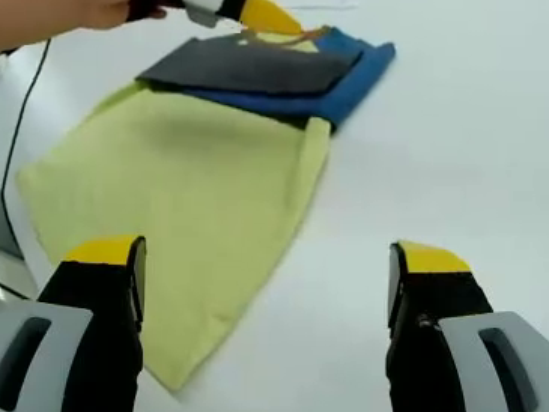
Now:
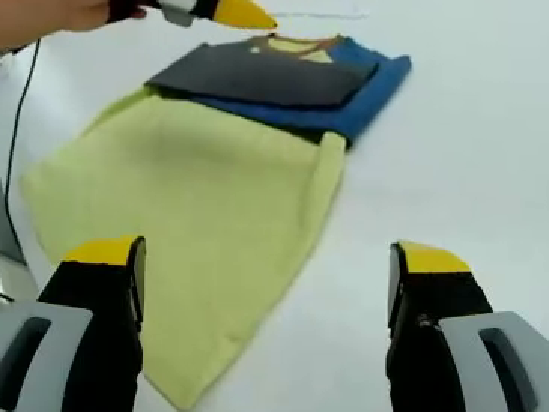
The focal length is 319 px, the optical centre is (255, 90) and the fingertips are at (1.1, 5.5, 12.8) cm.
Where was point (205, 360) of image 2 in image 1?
[194, 339]
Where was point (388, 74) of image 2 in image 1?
[372, 62]
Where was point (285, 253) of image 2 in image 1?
[271, 234]
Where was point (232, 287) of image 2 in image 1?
[221, 270]
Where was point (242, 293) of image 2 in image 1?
[231, 275]
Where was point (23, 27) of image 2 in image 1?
[33, 25]
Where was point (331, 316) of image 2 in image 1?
[318, 296]
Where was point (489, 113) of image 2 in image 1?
[473, 97]
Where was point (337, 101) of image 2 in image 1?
[322, 88]
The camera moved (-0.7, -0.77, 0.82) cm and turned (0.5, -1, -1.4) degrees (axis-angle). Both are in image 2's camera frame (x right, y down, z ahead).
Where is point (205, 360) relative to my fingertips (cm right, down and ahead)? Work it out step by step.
In image 1: (194, 339)
Lens distortion: too large to triangulate
Depth by eye ≈ 13.0 cm
Right of the camera ≈ -2.8 cm
Down from the camera ≈ 15.2 cm
Offset = (right, down, depth) − fingertips = (-2.8, 15.2, 13.0) − (1.1, 5.5, 12.8) = (-3.9, 9.7, 0.2) cm
Between the fingers? no
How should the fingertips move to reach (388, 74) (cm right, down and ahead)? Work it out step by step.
In image 1: (372, 62)
Lens distortion: small
With the camera's turn undone = (372, 62) rotated by (-0.5, 1, 1.4) degrees = (379, 68)
Disparity in x = 379 − 388 = -9 px, too small to triangulate
Depth by eye ≈ 31.8 cm
Right of the camera ≈ 14.1 cm
Down from the camera ≈ -1.7 cm
Offset = (right, down, depth) − fingertips = (14.1, -1.7, 31.8) − (1.1, 5.5, 12.8) = (13.0, -7.2, 19.0) cm
Between the fingers? no
